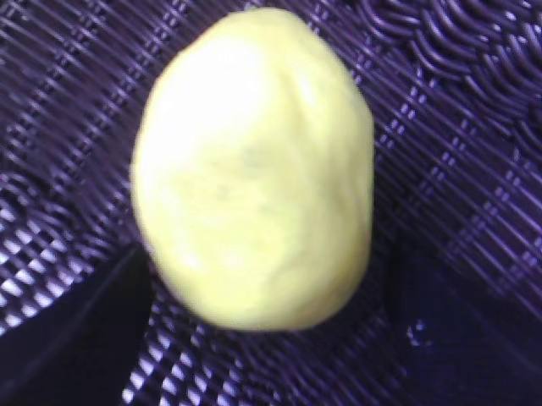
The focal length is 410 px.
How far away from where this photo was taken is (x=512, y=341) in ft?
0.234

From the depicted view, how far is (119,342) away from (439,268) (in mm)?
78

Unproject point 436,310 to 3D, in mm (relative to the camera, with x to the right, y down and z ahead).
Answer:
(36, 27, 91)

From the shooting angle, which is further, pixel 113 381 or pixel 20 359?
pixel 113 381

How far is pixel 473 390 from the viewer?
7.6cm

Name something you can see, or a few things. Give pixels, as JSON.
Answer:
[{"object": "lemon", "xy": [255, 169]}, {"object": "dark weave", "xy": [457, 127]}]

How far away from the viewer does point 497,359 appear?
0.225 feet

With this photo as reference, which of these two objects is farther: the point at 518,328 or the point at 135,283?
the point at 135,283

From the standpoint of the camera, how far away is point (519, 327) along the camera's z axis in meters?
0.076

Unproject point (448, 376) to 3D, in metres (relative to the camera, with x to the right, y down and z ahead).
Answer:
(0.036, 0.039, 0.086)

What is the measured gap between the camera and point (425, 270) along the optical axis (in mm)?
98

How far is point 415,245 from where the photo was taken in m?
0.112

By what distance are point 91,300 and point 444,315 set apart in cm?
7.3

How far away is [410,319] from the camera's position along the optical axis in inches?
4.11

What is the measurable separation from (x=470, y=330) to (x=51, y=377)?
7.3cm

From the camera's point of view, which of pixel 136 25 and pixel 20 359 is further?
pixel 136 25

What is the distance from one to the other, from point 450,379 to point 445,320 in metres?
0.011

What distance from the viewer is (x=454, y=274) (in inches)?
3.82
